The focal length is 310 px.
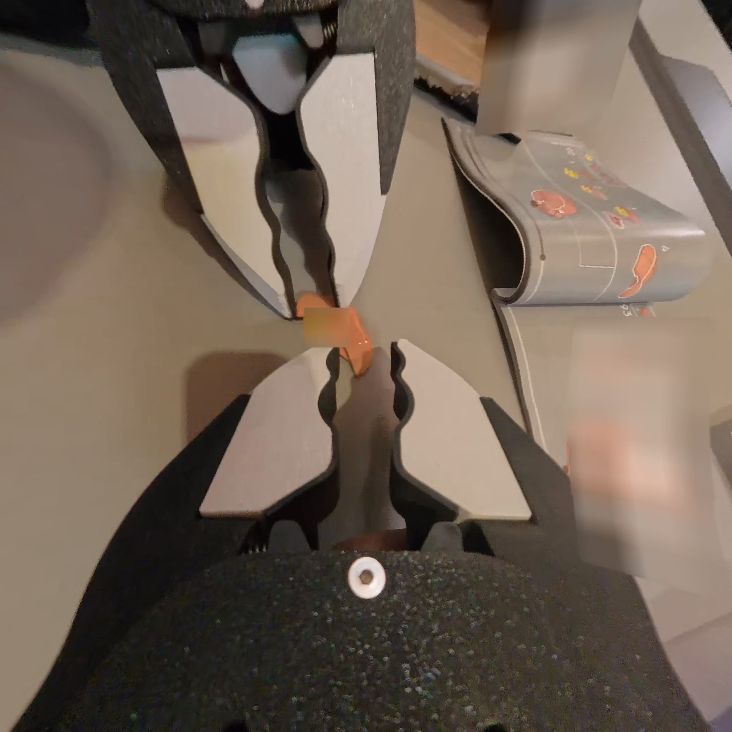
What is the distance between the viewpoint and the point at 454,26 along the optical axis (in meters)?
0.267

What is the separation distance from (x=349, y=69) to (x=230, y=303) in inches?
4.18

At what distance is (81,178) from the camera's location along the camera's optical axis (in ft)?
0.512

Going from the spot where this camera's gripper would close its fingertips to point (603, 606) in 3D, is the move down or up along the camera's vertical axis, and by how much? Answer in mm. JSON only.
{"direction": "down", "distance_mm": 49}

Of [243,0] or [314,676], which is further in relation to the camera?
[243,0]

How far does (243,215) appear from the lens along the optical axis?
0.391ft

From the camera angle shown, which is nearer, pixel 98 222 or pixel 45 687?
pixel 45 687

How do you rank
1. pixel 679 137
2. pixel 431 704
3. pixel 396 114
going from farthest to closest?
1. pixel 679 137
2. pixel 396 114
3. pixel 431 704

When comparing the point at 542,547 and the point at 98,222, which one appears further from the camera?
the point at 98,222

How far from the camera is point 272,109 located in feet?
0.402

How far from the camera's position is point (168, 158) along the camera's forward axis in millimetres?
107

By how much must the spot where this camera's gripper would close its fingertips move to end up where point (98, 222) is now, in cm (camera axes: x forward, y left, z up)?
(0.8, 13.2, 6.1)

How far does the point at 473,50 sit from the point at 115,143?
0.289 metres

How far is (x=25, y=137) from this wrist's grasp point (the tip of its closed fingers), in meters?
0.203

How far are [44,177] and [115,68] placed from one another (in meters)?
0.102

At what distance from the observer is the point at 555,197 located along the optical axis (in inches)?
7.55

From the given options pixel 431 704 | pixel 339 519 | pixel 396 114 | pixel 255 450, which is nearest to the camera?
pixel 431 704

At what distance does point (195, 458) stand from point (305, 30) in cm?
12.8

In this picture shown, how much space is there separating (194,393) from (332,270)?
84mm

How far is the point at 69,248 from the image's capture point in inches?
5.72

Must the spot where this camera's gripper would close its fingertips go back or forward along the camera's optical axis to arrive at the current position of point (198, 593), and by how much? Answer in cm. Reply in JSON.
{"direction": "back", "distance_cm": 9.7}

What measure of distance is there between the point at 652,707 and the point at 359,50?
0.161 meters

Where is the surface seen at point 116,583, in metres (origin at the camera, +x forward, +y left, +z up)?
(0.052, 0.042, -0.036)

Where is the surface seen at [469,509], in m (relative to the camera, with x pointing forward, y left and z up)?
(0.064, -0.022, -0.030)

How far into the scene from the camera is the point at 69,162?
15.7 cm

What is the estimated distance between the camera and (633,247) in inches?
6.88

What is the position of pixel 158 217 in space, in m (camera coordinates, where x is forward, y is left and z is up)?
(0.160, 0.108, 0.077)
